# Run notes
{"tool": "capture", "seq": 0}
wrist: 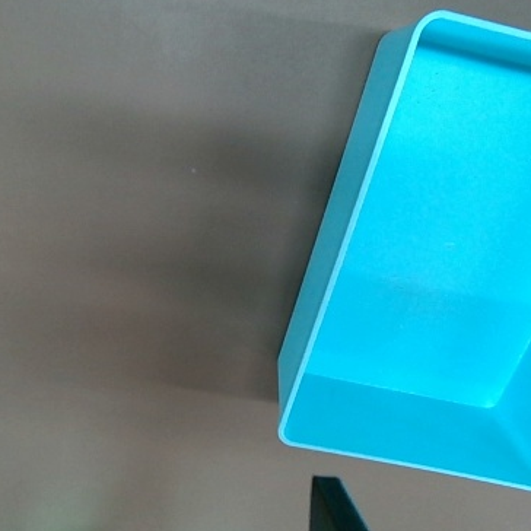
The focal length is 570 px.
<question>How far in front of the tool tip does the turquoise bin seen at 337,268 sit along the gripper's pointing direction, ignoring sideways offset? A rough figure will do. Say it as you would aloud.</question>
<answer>Twenty-three centimetres.</answer>
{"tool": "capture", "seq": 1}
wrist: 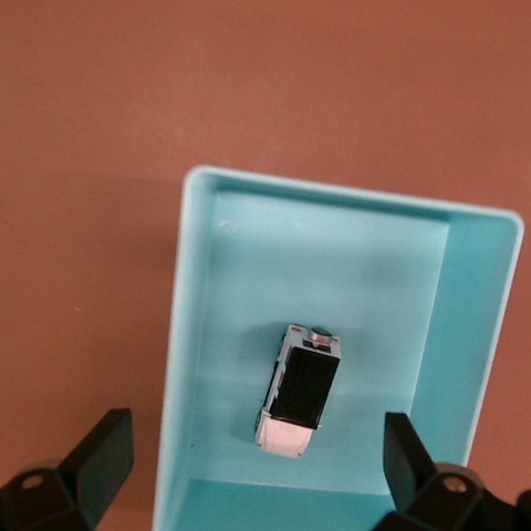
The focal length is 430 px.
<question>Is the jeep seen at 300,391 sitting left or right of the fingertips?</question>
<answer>Right.</answer>
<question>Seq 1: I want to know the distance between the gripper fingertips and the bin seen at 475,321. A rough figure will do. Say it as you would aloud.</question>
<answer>Twenty-four centimetres.</answer>
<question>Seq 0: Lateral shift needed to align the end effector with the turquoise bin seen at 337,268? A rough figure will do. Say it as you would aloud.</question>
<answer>Twelve centimetres right.</answer>
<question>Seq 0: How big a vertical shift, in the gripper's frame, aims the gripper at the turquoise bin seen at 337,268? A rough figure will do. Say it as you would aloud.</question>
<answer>Four centimetres up.</answer>
